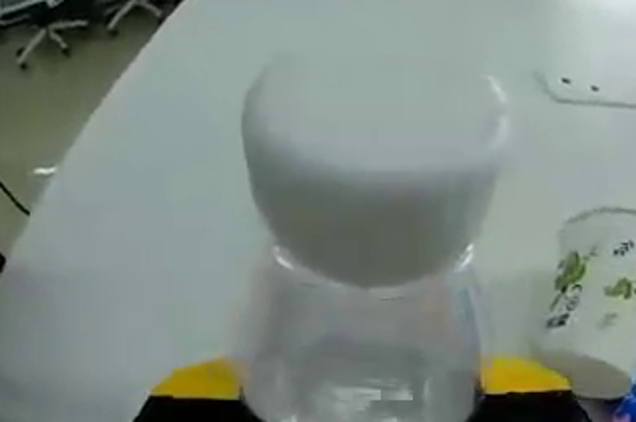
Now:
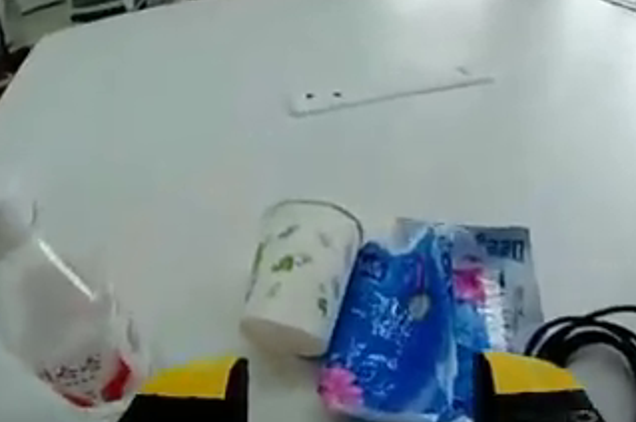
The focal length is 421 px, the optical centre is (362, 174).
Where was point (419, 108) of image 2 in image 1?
out of view
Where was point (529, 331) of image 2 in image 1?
out of view
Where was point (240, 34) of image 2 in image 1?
out of view
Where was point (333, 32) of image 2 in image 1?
[571, 19]
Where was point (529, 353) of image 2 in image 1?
out of view
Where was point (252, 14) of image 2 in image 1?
out of view
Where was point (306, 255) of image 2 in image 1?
out of view
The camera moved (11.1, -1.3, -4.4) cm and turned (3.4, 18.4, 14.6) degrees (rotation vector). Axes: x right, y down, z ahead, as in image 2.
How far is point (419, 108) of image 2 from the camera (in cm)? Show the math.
In image 1: out of view, so can't triangulate
Depth by eye ≈ 48.3 cm
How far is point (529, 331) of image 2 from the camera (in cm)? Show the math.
In image 1: out of view, so can't triangulate
Depth by eye ≈ 24.4 cm
